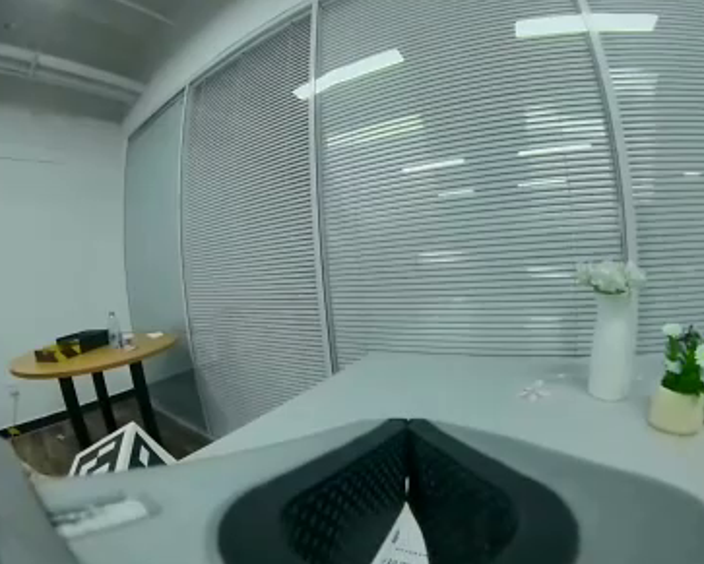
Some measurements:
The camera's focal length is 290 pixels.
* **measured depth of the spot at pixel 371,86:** 1040 millimetres.
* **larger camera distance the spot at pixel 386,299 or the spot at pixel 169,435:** The spot at pixel 169,435.
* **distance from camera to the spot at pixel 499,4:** 738 millimetres.
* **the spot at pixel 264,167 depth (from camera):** 1359 millimetres.
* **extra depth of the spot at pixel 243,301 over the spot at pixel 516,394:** 898 millimetres.
